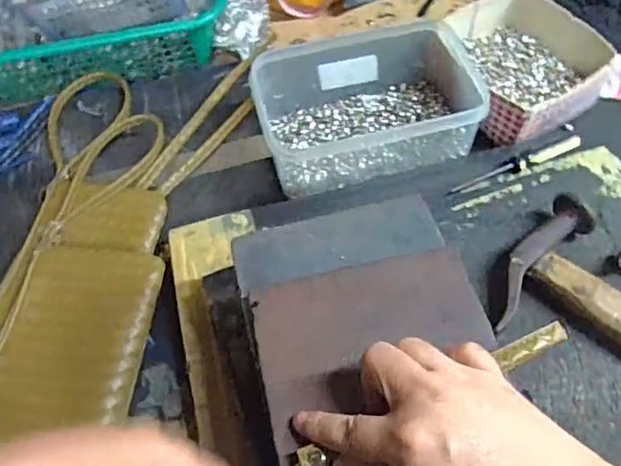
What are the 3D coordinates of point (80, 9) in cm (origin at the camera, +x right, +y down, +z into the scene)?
(-21.9, -21.3, 53.4)

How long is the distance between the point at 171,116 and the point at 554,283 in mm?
399

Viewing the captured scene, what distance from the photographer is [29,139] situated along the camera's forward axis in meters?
0.556

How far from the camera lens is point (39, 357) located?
1.389 ft

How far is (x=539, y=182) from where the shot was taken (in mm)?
480

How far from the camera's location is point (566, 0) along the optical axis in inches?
24.46

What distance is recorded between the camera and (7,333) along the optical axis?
1.408 feet

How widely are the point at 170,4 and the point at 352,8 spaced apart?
9.05 inches

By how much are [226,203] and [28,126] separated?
0.735 feet

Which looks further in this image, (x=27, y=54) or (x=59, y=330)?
(x=27, y=54)

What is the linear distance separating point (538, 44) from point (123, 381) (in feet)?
1.689

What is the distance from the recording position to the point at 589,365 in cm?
39.4

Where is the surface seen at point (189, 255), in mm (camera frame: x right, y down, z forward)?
(-99, 19, 456)

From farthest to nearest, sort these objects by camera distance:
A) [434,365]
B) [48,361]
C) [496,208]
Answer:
[496,208] > [48,361] > [434,365]

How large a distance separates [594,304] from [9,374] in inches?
16.96

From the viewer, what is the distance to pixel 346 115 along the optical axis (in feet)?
1.820

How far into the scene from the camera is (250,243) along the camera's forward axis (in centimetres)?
37.6

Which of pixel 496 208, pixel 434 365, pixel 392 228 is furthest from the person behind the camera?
pixel 496 208

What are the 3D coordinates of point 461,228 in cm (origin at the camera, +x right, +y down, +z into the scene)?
(12.8, -0.3, 46.3)

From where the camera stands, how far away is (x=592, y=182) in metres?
0.477

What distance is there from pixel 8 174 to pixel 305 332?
0.372 m

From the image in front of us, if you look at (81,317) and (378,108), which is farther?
(378,108)

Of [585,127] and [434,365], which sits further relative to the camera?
[585,127]
